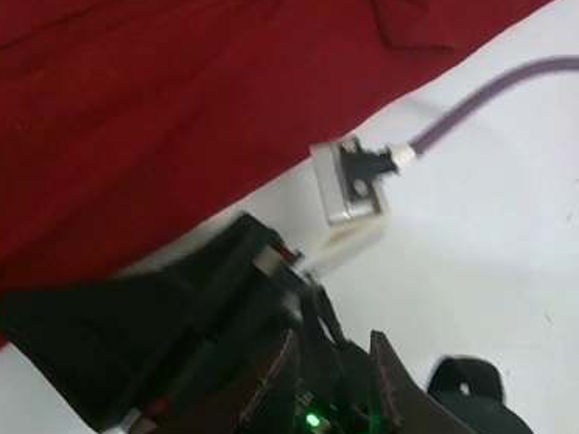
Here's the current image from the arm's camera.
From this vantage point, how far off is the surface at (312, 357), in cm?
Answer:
approximately 23.8 centimetres
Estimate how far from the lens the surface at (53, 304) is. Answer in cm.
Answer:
approximately 25.3 centimetres
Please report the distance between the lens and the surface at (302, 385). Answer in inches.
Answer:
approximately 9.2 inches
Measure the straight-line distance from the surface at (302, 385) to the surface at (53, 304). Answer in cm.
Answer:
approximately 10.5 centimetres
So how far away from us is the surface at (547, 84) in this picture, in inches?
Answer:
approximately 20.5 inches
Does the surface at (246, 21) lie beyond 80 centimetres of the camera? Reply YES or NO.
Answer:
NO
